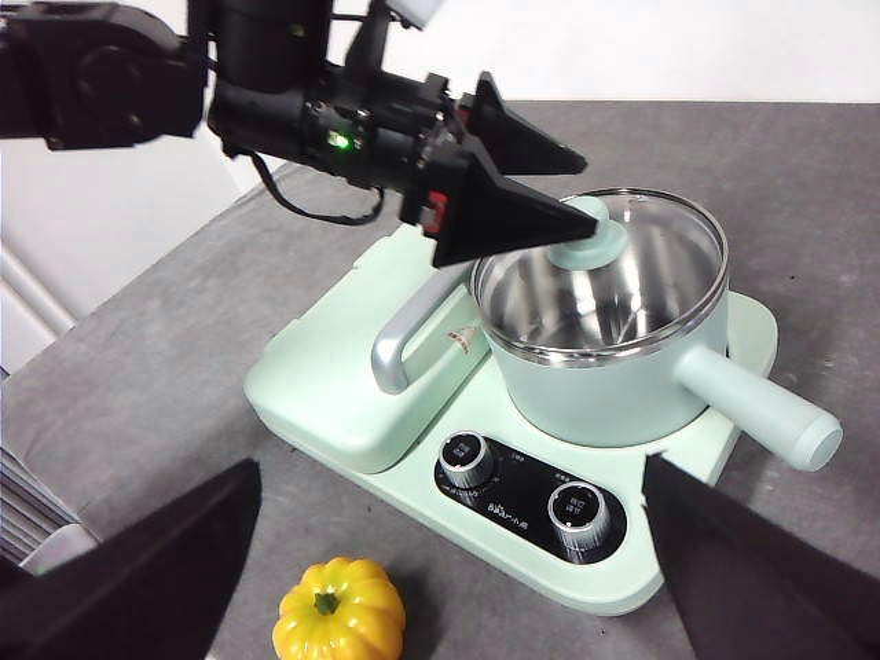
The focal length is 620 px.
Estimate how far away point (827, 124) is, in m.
0.65
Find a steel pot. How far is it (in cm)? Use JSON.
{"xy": [579, 365], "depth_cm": 34.7}
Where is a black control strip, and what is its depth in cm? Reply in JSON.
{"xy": [512, 501], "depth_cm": 38.9}
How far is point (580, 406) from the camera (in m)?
0.37
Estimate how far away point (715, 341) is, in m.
0.36
